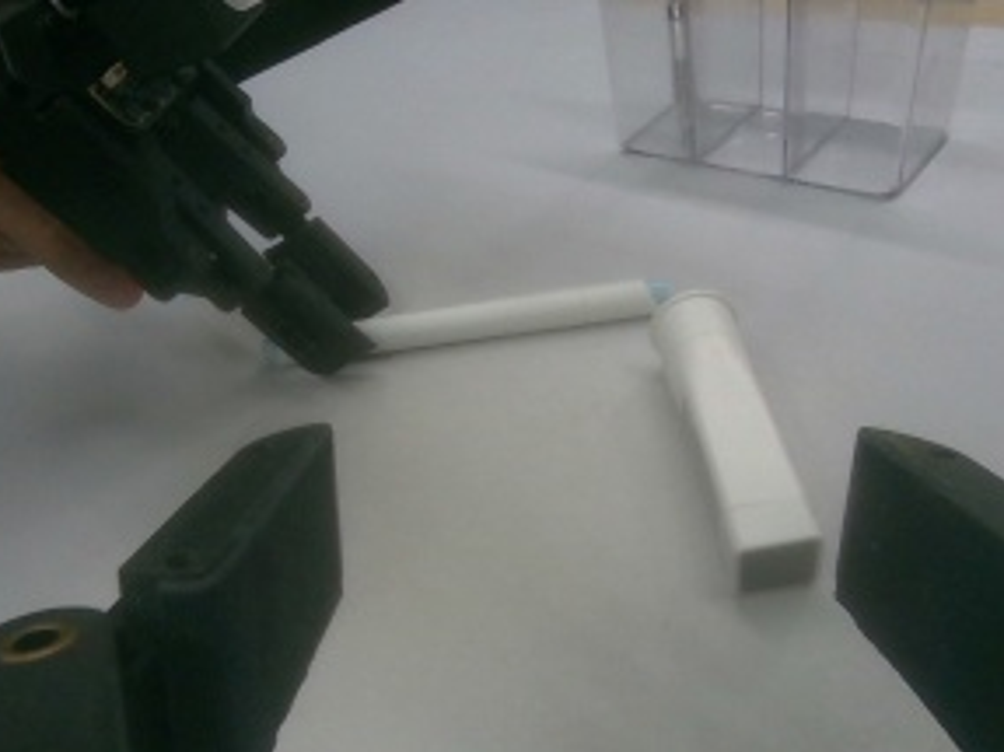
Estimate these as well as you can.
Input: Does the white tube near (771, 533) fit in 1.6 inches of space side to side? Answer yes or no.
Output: Yes.
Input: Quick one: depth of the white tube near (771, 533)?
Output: 6.6 inches.
